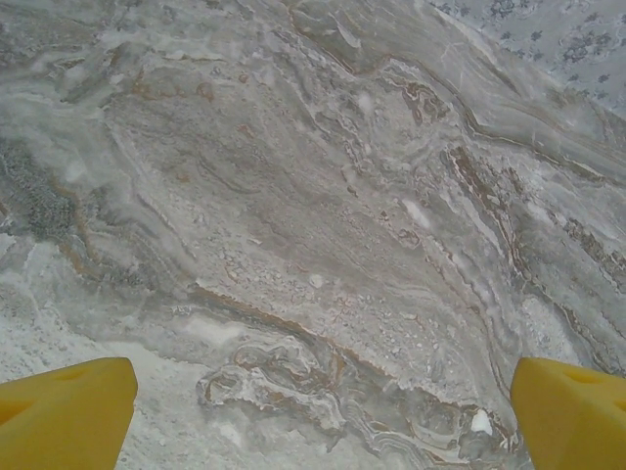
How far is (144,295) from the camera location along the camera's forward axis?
0.243 metres

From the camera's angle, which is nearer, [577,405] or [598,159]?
[577,405]

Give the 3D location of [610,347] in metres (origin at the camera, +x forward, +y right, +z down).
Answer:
(0.387, 0.299, 0.114)

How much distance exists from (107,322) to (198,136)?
14.2 cm

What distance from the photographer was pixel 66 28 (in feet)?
0.877

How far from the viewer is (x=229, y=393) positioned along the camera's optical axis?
0.246 metres

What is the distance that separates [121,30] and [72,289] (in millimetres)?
192

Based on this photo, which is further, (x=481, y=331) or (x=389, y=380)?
(x=481, y=331)

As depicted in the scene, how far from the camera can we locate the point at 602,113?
49.4cm

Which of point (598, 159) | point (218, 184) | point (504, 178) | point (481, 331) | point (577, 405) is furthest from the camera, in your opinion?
point (598, 159)

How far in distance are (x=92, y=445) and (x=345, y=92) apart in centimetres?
32.5

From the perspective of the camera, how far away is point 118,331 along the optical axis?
0.762ft

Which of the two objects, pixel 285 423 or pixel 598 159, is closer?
pixel 285 423

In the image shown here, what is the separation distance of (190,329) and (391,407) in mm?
157

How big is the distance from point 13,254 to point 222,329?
0.428ft

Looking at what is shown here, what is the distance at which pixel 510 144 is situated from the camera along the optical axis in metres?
0.410

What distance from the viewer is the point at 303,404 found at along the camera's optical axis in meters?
0.261

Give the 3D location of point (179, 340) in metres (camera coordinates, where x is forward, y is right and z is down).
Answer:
(0.243, -0.088, 0.067)

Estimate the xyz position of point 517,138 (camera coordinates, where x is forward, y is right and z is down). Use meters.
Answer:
(0.417, 0.219, -0.106)

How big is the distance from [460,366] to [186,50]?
33.6 cm

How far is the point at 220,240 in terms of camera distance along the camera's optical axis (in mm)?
270

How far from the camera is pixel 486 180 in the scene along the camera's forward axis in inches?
15.06

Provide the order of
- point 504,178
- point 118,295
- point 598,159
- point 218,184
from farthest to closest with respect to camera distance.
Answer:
point 598,159
point 504,178
point 218,184
point 118,295
